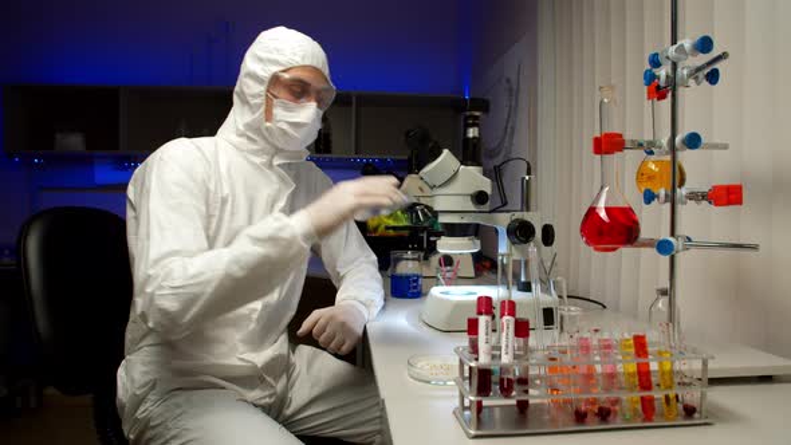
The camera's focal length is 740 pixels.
[request] Checking: how far is the test tube with yellow liquid at [668, 373] from my camera right now? Measure in cm. Roughly is fine.
[reply] 84
[request] Let me know the length of the microscope at [460, 237]. Measure in cm. Roughly is fine.
[reply] 39
[request] Let's figure out how wide the microscope at [460, 237] is. Measure in cm. Roughly is fine.
[reply] 18
[request] The test tube with yellow liquid at [668, 373], length end to end? Measure in cm. Roughly is fine.
[reply] 11
[request] Exceeds 3 centimeters in width: the test tube with yellow liquid at [668, 373]?
[reply] no
[request] Tell me how long the test tube with red liquid at [484, 345] is, end to end. Measure in cm. Roughly is fine.
[reply] 11
[request] Which sits closer to the camera, the test tube with red liquid at [484, 345] or the microscope at [460, 237], in this frame?
[reply] test tube with red liquid
